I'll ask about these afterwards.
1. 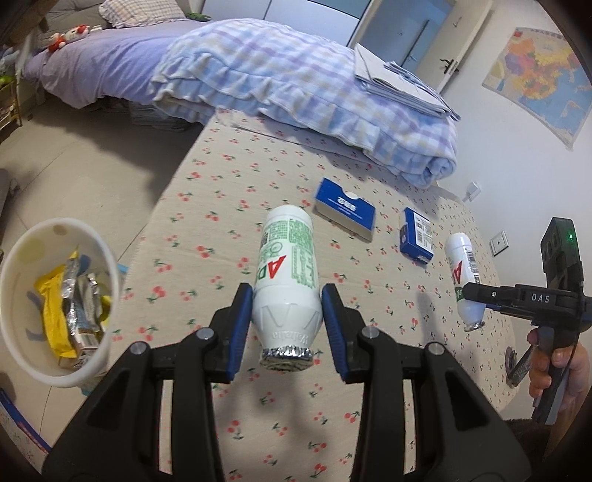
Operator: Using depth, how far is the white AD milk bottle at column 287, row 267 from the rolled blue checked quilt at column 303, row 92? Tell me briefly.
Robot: Close to 350 millimetres.
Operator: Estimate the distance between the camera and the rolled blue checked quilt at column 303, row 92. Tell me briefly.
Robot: Looks like 345 millimetres.
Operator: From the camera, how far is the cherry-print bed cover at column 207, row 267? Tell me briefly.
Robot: It's 206 millimetres away.
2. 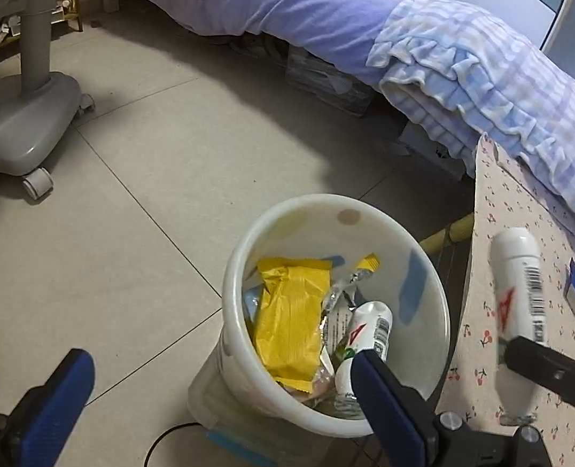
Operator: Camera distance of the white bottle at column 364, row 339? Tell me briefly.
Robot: I'd estimate 269 millimetres.
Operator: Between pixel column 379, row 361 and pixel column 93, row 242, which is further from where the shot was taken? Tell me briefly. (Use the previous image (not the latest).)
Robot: Pixel column 93, row 242 is the farther one.
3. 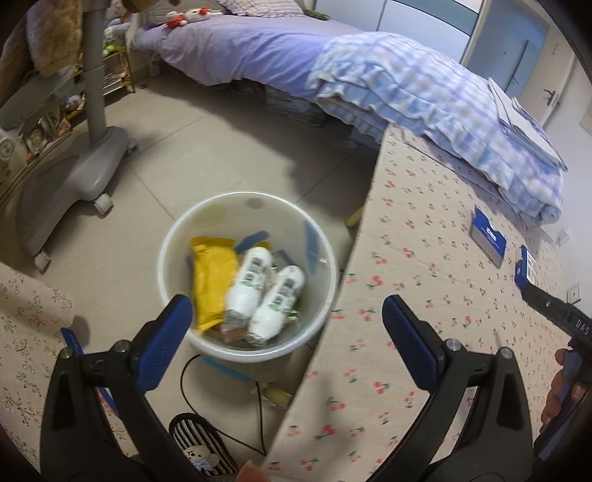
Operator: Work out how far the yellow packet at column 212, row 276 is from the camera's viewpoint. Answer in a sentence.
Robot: The yellow packet at column 212, row 276 sits about 265 millimetres away.
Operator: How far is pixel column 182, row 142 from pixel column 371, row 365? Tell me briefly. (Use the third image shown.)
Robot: Looks like 871 millimetres.
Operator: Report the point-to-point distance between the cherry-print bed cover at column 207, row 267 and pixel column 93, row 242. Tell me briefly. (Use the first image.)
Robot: It's about 140 millimetres.
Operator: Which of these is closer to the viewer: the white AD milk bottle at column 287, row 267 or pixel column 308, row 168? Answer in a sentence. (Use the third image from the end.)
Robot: Pretty sure it's the white AD milk bottle at column 287, row 267.
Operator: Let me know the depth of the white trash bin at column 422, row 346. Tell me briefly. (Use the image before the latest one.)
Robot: I'd say 252 millimetres.
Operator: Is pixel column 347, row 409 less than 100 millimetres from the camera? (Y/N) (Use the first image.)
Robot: N
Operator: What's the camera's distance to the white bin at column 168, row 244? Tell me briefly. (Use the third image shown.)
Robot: Close to 210 millimetres.
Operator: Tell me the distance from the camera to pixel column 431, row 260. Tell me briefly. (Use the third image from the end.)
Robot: Close to 340 millimetres.
